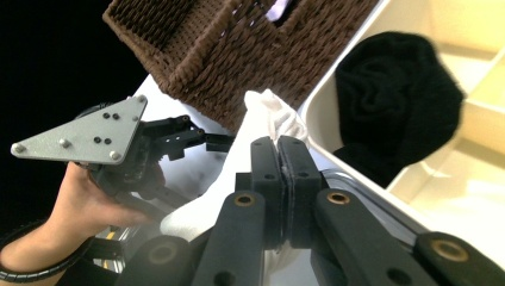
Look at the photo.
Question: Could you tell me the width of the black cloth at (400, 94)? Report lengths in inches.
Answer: I'd put it at 2.8 inches.

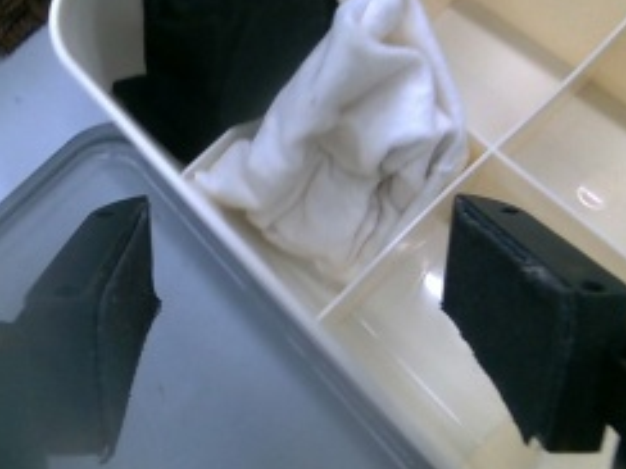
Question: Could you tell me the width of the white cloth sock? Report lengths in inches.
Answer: I'd put it at 1.9 inches.

